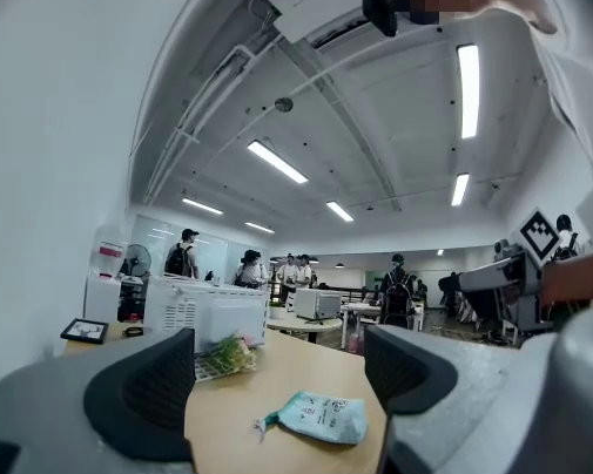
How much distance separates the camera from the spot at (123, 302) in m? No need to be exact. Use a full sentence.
The spot at (123, 302) sits 1.4 m from the camera.

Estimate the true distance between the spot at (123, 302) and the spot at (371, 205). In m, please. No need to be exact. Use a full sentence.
The vector from the spot at (123, 302) to the spot at (371, 205) has a length of 5.8 m.

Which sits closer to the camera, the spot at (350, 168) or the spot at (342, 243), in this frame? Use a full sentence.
Of the two, the spot at (350, 168) and the spot at (342, 243), the one nearest the camera is the spot at (350, 168).

